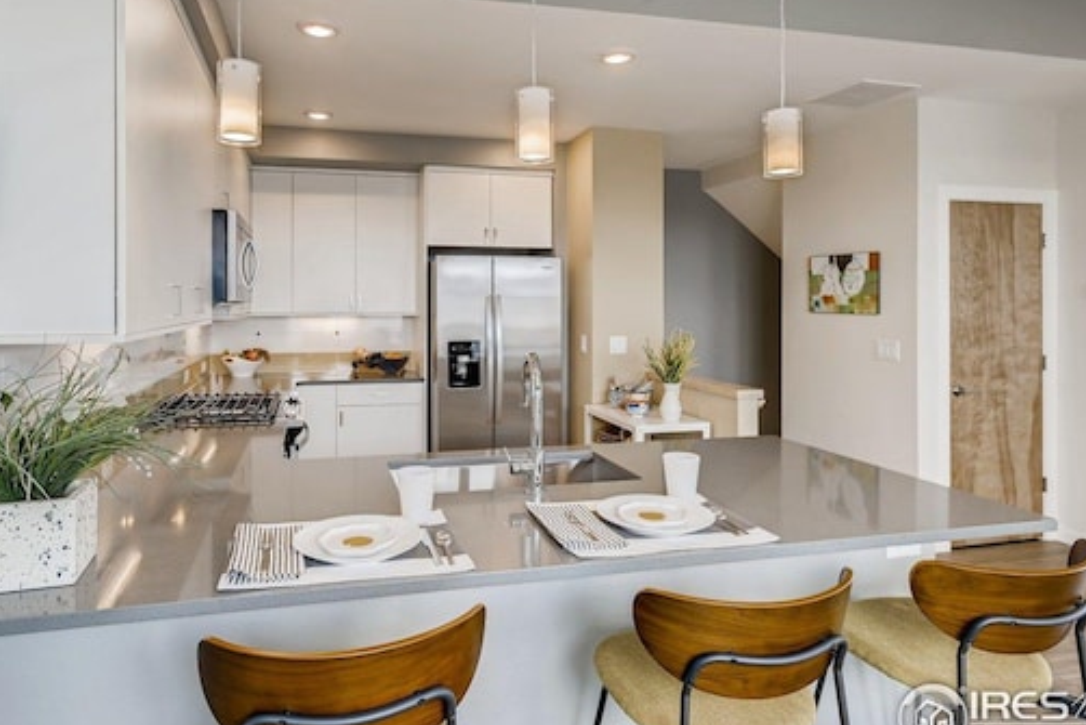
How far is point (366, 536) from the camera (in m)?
1.417
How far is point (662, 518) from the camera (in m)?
1.585
